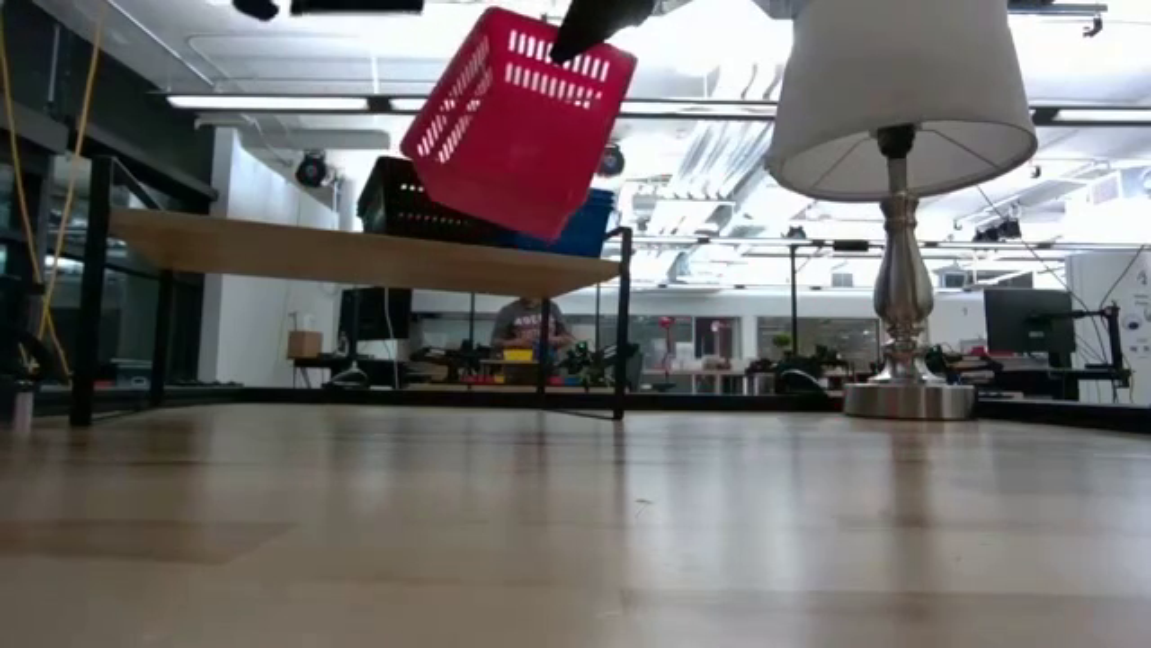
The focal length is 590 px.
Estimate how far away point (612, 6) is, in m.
0.312
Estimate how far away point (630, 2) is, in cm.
30.9
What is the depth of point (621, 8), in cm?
31.1
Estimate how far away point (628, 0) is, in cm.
30.8
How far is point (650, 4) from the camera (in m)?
0.309
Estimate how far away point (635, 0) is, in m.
0.308
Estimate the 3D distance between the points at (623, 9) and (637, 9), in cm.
0.8
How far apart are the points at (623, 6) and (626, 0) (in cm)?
0.3
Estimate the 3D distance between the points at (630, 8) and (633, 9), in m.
0.002
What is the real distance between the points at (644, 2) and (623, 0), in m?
0.011
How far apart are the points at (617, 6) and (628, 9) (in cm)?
0.6
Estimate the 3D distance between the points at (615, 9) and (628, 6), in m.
0.007
